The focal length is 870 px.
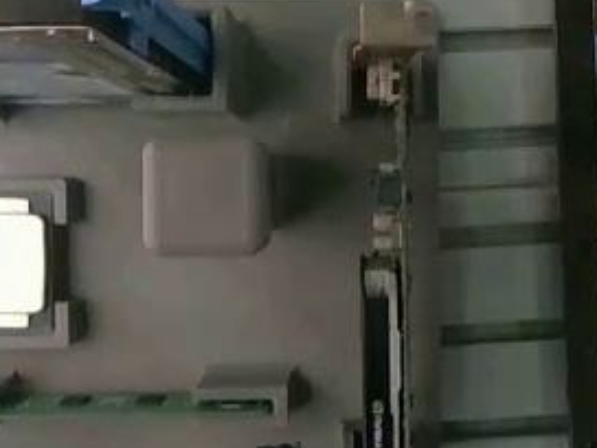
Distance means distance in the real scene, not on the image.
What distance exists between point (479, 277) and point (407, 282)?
0.088m

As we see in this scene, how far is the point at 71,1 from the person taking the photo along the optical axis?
19.9cm

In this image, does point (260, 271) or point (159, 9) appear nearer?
point (159, 9)

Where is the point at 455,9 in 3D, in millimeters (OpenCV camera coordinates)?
(64, -87, 345)

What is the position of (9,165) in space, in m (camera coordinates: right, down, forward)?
(-0.113, -0.023, 0.355)

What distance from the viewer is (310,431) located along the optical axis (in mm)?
353

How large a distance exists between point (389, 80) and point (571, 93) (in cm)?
9.9

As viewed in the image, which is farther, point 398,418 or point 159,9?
point 398,418

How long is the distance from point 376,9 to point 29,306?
0.191 metres

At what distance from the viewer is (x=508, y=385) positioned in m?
0.351

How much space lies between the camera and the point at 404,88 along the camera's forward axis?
268mm

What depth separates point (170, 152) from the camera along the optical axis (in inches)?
8.27

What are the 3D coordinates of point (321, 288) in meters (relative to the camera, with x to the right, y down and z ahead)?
(0.010, 0.026, 0.351)

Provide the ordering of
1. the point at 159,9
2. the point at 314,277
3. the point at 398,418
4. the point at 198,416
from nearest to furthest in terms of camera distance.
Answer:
the point at 159,9 → the point at 398,418 → the point at 198,416 → the point at 314,277

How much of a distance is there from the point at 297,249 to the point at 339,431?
0.076 meters

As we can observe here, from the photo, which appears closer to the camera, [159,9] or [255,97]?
[159,9]

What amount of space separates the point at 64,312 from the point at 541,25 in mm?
220

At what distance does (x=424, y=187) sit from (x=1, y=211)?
6.44 inches

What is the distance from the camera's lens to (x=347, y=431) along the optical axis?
0.342 metres

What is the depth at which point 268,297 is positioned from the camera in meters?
0.352

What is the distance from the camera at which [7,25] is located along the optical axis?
201 mm

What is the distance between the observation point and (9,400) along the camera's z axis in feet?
1.134

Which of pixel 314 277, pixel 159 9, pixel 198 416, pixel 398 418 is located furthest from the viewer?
pixel 314 277
